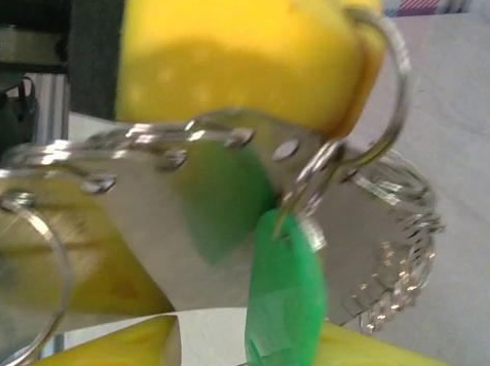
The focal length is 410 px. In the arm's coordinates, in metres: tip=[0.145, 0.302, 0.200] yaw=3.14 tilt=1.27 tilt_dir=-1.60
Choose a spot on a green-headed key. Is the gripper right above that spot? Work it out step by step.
Green-headed key: at (286, 317)
Spot straight below the gripper: (233, 336)
Gap right in the picture ≈ 0.007 m
Gap up in the picture ≈ -0.008 m (measured in the arm's xy plane; from this camera angle, the point appears above the landing spot)
Picture right, in the arm's axes = (cos(yaw), sin(yaw)) = (cos(3.14), sin(3.14)) = (-1.000, 0.002)
Picture up, in the arm's axes = (-sin(yaw), cos(yaw)) = (-0.002, -1.000)
Move = gap right × picture right + gap up × picture up = 0.007 × (-1.000, 0.002) + (-0.008) × (-0.002, -1.000) = (-0.007, 0.008) m
New position = tip + move = (0.145, 0.302) + (-0.007, 0.008) = (0.138, 0.310) m
Distance to move = √((-0.007)² + 0.008²) = 0.011 m
Lined up (within 0.02 m)? 0.011 < 0.02, so yes
